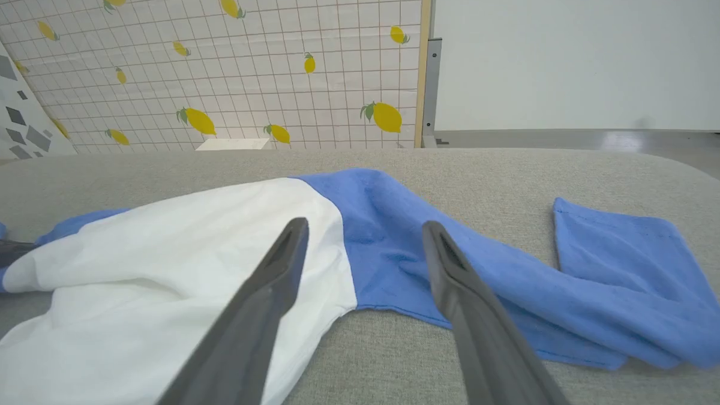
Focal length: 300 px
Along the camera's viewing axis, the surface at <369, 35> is 73.7 cm out.
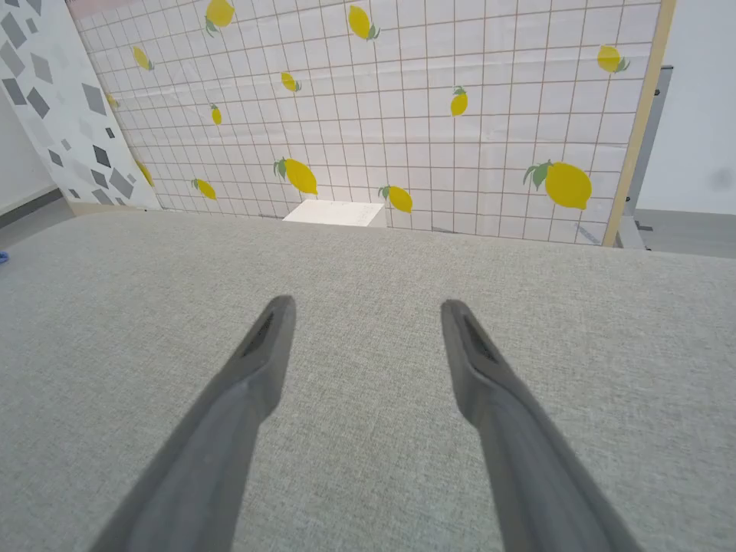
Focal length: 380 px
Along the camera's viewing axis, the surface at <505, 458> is 6.8 cm out.
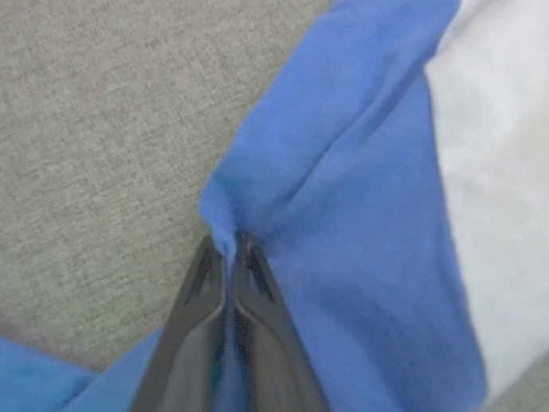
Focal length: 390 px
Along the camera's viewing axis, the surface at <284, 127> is 10.7 cm out.
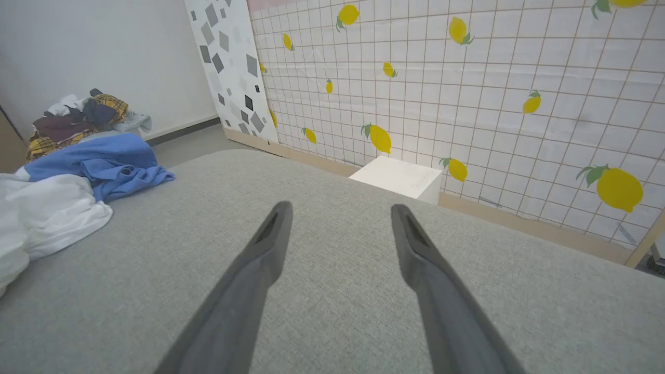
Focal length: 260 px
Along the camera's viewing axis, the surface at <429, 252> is 8.2 cm out.
